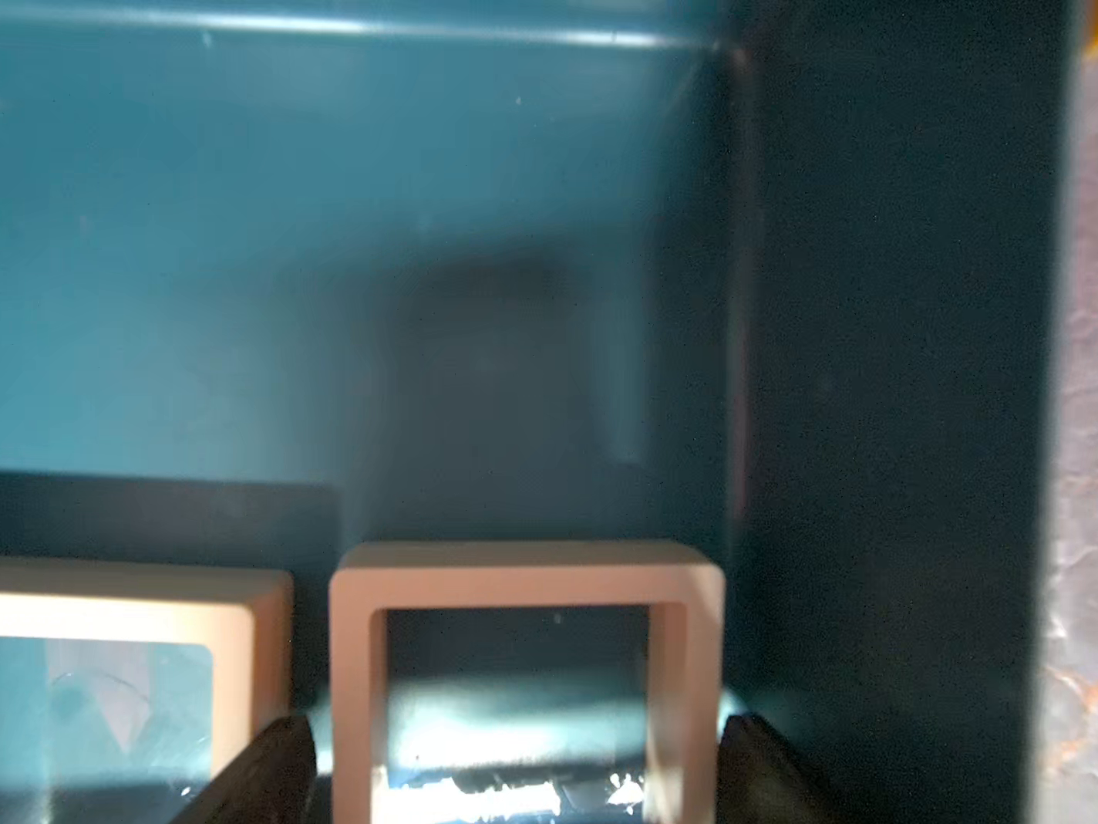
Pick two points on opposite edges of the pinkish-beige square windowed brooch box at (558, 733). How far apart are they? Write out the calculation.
Physical span ~ 6.8 cm
Edge pixels: (332, 733), (716, 733)
Span in the image = 716 - 332 = 384 px
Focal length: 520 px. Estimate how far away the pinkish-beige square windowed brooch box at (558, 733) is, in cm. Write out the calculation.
Depth = focal length * physical span / span in the image = 520 * 6.8 / 384 = 9.2 cm
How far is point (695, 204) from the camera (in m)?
0.110
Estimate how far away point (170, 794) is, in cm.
10.8
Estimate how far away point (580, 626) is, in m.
0.113
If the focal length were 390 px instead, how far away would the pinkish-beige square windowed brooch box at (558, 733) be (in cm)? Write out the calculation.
Depth = focal length * physical span / span in the image = 390 * 6.8 / 384 = 6.9 cm
